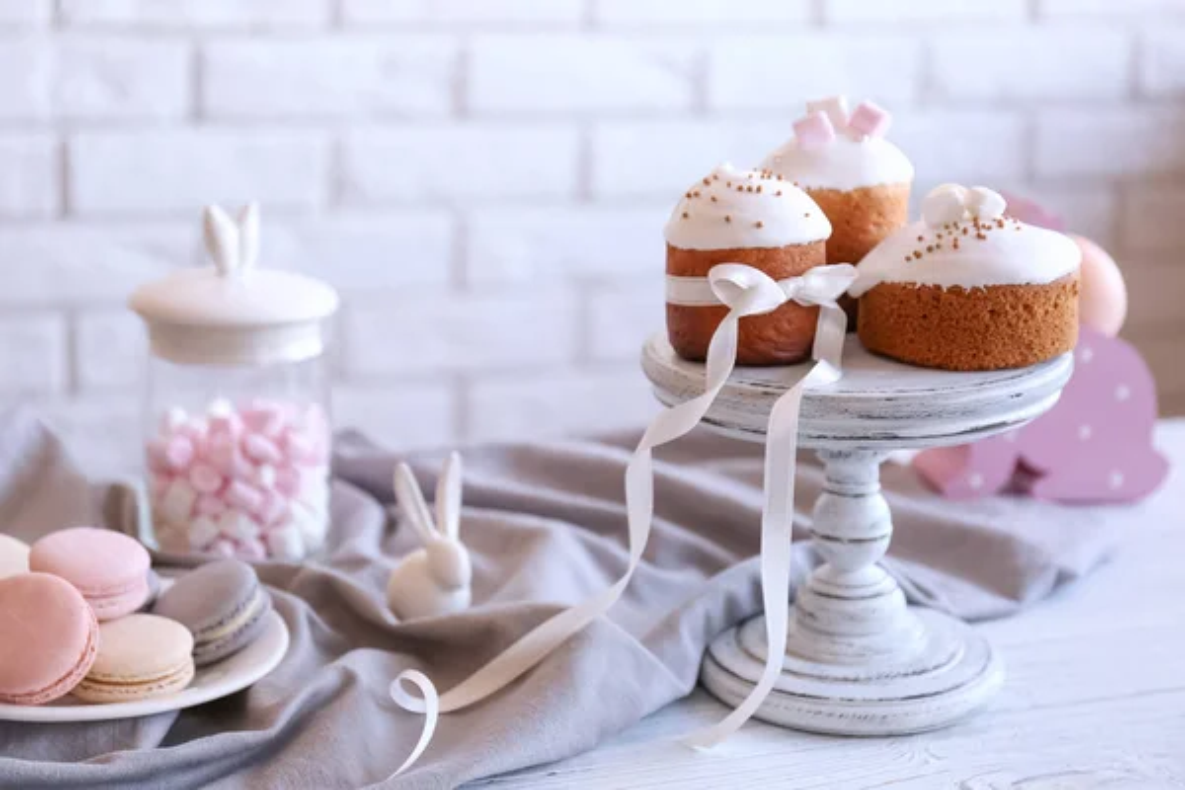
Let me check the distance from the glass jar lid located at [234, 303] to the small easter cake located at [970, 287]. 0.36 m
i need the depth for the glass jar 1.35 m
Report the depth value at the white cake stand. 1.12 m
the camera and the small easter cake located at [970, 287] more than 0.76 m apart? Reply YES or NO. YES
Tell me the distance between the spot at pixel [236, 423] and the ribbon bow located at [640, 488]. 0.26 m
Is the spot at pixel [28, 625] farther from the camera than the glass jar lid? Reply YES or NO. NO
